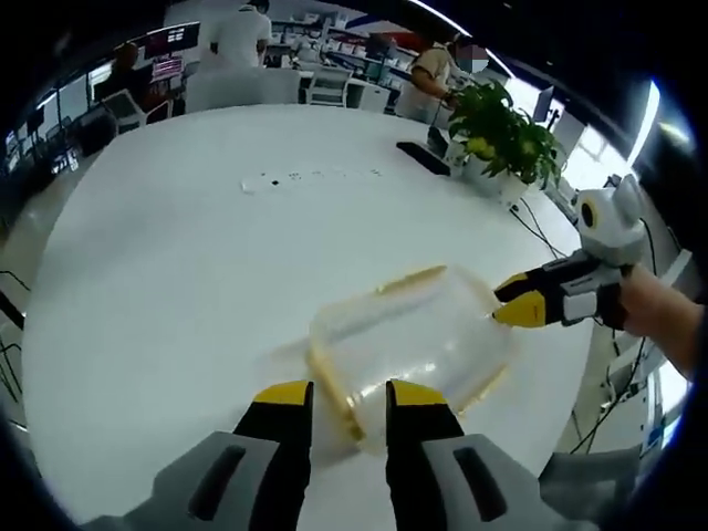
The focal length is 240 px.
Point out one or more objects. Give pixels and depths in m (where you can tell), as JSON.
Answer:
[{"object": "potted plant", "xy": [503, 138], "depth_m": 0.423}, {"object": "clear plastic food container", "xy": [412, 337]}, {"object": "dark phone", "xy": [424, 157], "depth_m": 0.583}, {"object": "white table", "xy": [199, 254], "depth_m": 0.225}]

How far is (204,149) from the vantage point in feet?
1.20

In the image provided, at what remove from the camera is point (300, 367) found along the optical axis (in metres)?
0.19

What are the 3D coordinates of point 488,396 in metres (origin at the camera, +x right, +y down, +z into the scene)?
(0.159, 0.140, 0.207)

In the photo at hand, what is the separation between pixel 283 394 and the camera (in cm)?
9.0

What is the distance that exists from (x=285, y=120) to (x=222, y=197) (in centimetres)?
42.6

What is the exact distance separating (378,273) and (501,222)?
0.43 metres

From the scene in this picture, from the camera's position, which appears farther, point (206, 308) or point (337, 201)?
point (337, 201)

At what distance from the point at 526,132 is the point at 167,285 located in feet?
2.49

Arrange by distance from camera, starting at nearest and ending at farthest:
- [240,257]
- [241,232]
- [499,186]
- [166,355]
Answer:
[166,355] < [240,257] < [241,232] < [499,186]

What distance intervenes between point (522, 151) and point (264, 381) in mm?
690

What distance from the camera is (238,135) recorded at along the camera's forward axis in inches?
17.07

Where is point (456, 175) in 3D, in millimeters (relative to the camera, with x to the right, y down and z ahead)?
(312, -289, 592)

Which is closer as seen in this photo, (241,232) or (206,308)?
(206,308)

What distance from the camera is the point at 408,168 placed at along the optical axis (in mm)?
508

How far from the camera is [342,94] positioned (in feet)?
7.87

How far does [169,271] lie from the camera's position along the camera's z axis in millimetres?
201

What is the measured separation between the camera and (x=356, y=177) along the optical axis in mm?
407
